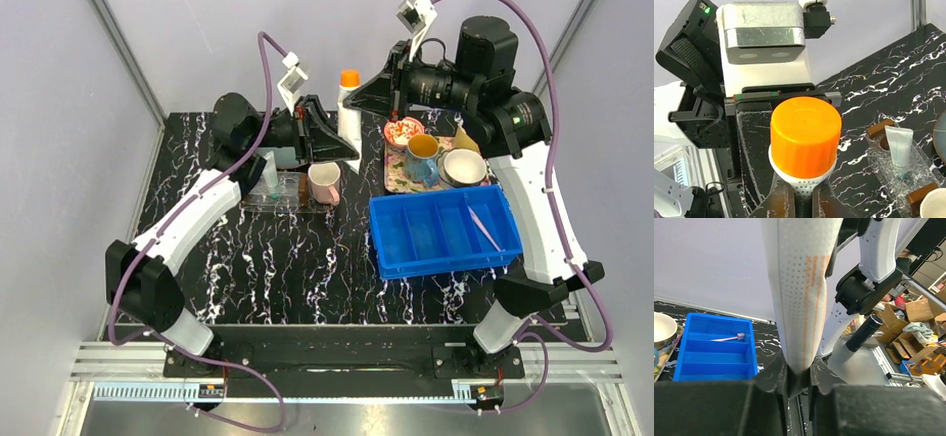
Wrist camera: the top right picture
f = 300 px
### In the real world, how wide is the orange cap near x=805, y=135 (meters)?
Roughly 0.025 meters

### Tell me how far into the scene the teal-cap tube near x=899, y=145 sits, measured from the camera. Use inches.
Roughly 21.5 inches

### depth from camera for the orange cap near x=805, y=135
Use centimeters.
Roughly 10.6 centimeters

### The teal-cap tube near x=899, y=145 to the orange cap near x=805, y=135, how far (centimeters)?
Roughly 46.9 centimeters

